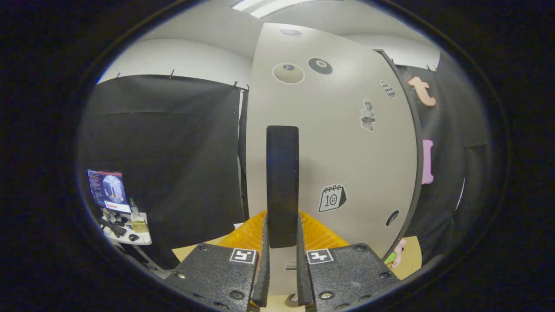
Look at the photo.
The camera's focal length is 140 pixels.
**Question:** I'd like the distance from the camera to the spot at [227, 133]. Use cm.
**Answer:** The depth is 119.0 cm.

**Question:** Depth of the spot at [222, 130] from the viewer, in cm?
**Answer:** Estimated at 115.7 cm.

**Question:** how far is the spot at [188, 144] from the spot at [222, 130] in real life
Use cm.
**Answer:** Roughly 35.1 cm.

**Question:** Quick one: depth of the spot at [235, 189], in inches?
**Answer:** Depth: 46.9 in.

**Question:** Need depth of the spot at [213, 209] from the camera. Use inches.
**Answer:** The camera is 39.8 in from the spot at [213, 209].

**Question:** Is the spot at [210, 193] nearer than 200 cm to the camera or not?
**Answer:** yes

